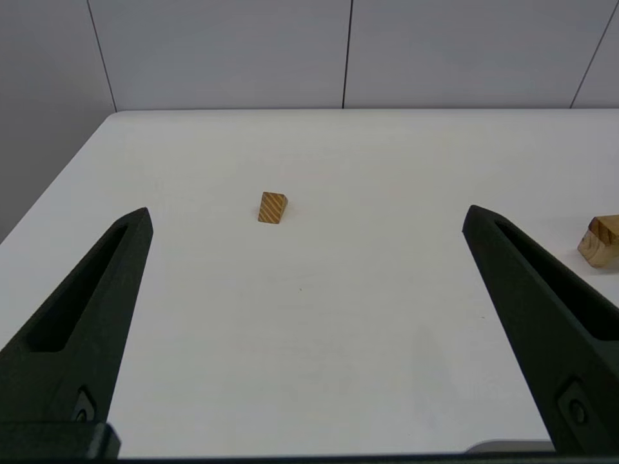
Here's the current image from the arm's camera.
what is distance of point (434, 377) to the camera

322 millimeters

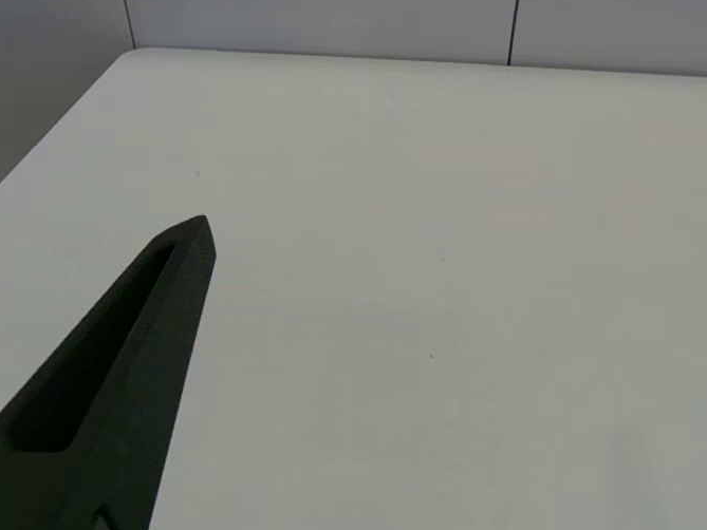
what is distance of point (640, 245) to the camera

466 millimeters

